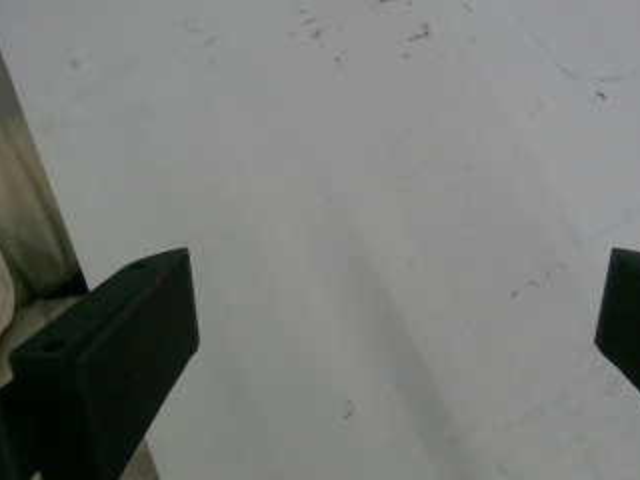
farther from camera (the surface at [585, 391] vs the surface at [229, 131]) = The surface at [229, 131]
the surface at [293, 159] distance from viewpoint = 25cm
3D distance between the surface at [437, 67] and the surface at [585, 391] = 20cm
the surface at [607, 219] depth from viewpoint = 22cm
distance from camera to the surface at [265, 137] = 26cm
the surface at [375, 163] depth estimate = 25cm
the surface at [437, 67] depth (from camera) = 26cm
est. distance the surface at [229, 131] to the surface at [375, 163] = 9cm
